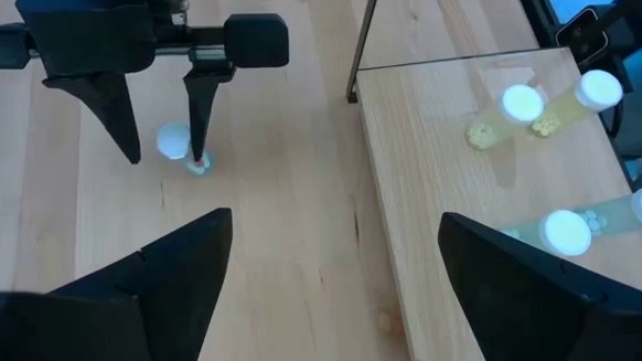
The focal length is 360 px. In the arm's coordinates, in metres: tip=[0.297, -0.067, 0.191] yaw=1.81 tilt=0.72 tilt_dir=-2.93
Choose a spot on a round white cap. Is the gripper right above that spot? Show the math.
Round white cap: at (564, 230)
Spot straight below the gripper: (311, 276)
Offset right in the image ≈ 0.143 m
Offset up in the image ≈ 0.018 m
Image right, in the arm's axes = (cos(yaw), sin(yaw)) = (cos(1.81), sin(1.81)) = (-0.237, 0.972)
Image up, in the arm's axes = (-sin(yaw), cos(yaw)) = (-0.972, -0.237)
Move = offset right × image right + offset up × image up = 0.143 × (-0.237, 0.972) + 0.018 × (-0.972, -0.237) = (-0.051, 0.135) m
Target = tip + move = (0.297, -0.067) + (-0.051, 0.135) = (0.246, 0.068) m
Length of the move = √((-0.051)² + 0.135²) = 0.144 m
Lined up (within 0.02 m)? 0.144 ≥ 0.02, so no
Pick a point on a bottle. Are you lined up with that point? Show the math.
Bottle: at (515, 110)
Spot straight below the gripper: (311, 276)
Offset right in the image ≈ 0.128 m
Offset up in the image ≈ 0.093 m
Image right, in the arm's axes = (cos(yaw), sin(yaw)) = (cos(1.81), sin(1.81)) = (-0.237, 0.972)
Image up, in the arm's axes = (-sin(yaw), cos(yaw)) = (-0.972, -0.237)
Move = offset right × image right + offset up × image up = 0.128 × (-0.237, 0.972) + 0.093 × (-0.972, -0.237) = (-0.121, 0.102) m
Target = tip + move = (0.297, -0.067) + (-0.121, 0.102) = (0.176, 0.035) m
Length of the move = √((-0.121)² + 0.102²) = 0.158 m
Lined up (within 0.02 m)? 0.158 ≥ 0.02, so no
